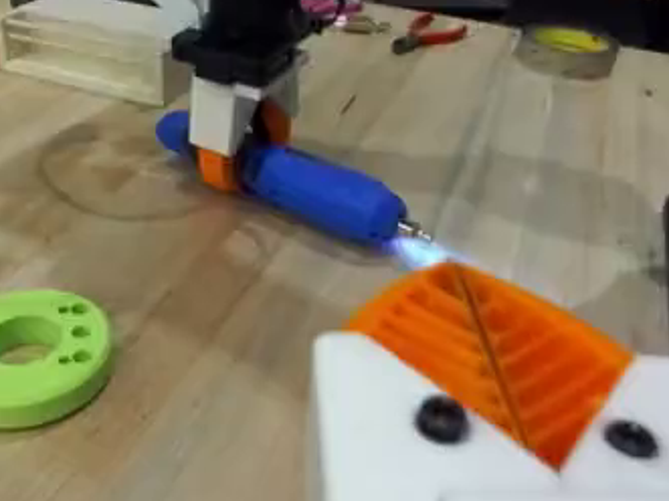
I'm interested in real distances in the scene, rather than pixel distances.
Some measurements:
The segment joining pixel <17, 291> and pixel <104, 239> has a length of 3 in.
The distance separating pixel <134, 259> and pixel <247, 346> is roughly 4 in.
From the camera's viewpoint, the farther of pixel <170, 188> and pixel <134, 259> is pixel <170, 188>.
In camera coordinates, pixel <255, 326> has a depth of 17 in.
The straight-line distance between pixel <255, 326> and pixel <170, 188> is 7 in.
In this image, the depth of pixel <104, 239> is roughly 19 in.
